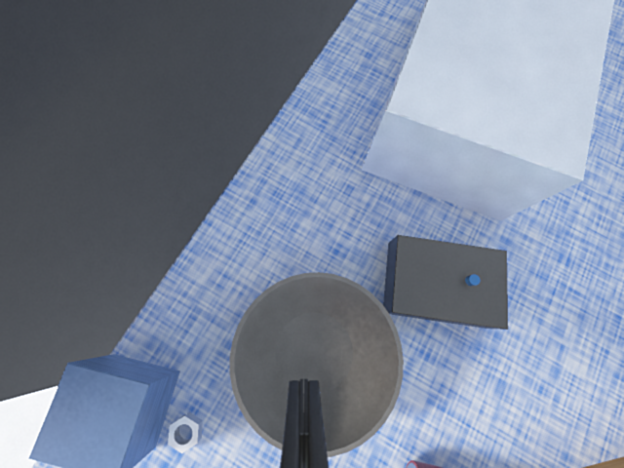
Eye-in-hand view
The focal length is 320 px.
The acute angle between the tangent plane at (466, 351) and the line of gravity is 90 degrees.
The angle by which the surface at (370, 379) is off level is 56 degrees.
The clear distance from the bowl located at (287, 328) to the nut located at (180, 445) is 45mm.
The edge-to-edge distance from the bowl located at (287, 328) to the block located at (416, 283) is 11mm.
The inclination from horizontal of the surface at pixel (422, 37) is 0 degrees.
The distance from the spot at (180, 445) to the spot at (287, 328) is 102mm.
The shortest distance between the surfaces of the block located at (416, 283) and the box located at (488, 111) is 35mm.
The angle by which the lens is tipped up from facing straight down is 15 degrees.
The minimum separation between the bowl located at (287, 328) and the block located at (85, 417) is 45mm.
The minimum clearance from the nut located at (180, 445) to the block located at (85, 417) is 7mm.
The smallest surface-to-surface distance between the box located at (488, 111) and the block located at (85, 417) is 213mm.
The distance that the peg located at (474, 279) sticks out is 6mm.
